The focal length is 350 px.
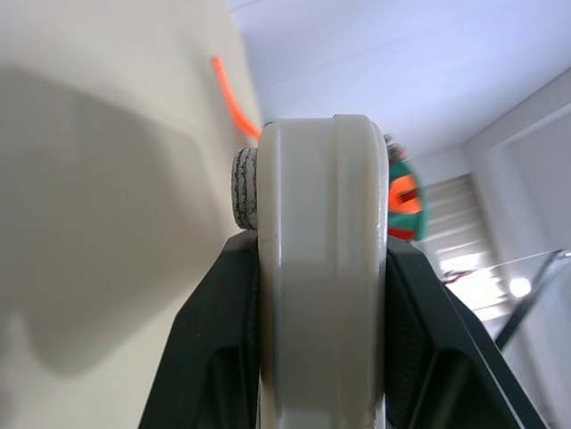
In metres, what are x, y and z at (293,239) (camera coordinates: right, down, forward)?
(0.001, 0.005, 0.069)

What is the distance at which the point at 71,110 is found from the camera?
0.123 metres

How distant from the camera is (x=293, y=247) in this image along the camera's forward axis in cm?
6.9

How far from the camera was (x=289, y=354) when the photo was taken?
68 mm

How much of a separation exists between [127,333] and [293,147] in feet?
0.309

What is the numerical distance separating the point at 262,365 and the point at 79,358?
6.5 cm

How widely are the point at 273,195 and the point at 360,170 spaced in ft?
0.058

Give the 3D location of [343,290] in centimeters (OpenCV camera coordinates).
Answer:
(1.1, 1.4, 6.8)

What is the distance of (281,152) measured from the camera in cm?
7.0

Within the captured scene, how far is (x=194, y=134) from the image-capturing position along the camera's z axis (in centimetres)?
23.7

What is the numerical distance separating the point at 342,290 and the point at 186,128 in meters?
0.185

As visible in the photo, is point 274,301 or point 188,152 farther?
point 188,152

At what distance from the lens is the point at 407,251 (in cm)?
7.3

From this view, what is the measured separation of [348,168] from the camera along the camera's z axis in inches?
2.72

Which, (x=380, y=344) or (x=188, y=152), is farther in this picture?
(x=188, y=152)

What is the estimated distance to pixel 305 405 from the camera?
69mm

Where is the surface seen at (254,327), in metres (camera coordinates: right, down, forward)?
(-0.005, 0.020, 0.063)

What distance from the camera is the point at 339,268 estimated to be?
0.068 m

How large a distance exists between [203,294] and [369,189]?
0.037 meters

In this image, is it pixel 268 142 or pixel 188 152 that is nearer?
pixel 268 142

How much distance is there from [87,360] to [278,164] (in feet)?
0.281
